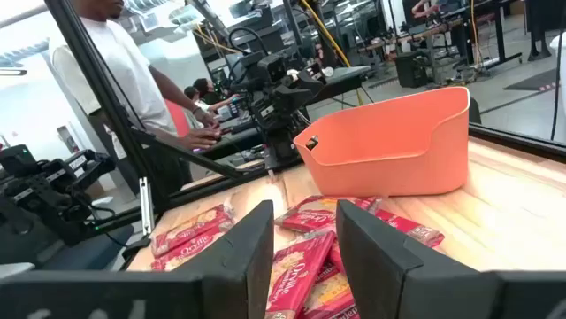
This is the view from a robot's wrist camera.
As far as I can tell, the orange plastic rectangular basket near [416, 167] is 417 mm from the camera.
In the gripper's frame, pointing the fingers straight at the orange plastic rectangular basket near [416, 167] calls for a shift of 187 mm to the right and 99 mm down.
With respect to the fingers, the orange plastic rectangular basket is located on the right.
